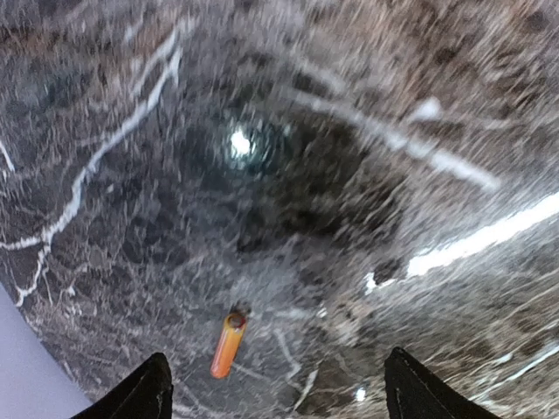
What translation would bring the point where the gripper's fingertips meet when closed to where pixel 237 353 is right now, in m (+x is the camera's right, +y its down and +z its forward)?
(-0.021, 0.022, 0.055)

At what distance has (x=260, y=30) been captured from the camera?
93 millimetres

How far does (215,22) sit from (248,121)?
0.134 ft

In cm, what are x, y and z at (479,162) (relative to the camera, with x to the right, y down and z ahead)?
(7.6, -1.8, 9.1)

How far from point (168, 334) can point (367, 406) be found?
4.87 inches

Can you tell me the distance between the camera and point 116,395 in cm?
6.1

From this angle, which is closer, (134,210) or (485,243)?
(485,243)

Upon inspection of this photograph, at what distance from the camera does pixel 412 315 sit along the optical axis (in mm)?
118

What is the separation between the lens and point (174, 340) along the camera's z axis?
0.155 meters

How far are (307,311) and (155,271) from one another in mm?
76

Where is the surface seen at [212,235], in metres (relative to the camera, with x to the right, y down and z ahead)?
(-0.025, 0.010, 0.124)

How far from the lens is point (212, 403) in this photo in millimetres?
172

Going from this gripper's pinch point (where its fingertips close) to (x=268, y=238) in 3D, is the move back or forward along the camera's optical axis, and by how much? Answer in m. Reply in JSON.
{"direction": "forward", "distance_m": 0.027}

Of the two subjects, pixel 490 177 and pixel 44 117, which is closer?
pixel 490 177

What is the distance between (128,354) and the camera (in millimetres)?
173

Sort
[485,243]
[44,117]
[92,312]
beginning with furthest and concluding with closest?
[92,312] → [44,117] → [485,243]

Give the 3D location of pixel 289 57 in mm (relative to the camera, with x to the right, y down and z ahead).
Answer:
(6, -53, 94)

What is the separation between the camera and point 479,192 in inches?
3.72

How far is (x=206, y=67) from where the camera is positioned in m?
0.101

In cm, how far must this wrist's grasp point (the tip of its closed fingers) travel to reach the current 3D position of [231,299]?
4.9

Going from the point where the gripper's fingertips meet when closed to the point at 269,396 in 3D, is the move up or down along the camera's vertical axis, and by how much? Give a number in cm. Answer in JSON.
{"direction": "down", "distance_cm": 5.7}

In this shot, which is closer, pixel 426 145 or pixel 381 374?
pixel 426 145

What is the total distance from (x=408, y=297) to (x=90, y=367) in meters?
0.248

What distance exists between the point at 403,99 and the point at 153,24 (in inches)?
3.95

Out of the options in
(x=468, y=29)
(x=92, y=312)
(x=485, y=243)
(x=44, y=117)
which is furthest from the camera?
(x=92, y=312)

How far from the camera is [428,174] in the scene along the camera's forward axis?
3.84 inches

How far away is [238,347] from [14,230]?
0.183 m
